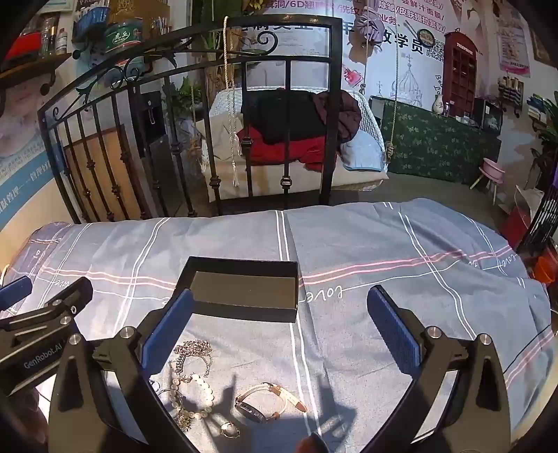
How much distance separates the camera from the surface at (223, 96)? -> 1.3 m
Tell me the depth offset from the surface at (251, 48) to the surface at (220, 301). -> -1.2 m
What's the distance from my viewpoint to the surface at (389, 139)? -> 1.8 m
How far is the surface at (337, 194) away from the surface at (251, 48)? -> 1.7 m
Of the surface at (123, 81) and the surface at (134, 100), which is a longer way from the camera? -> The surface at (134, 100)
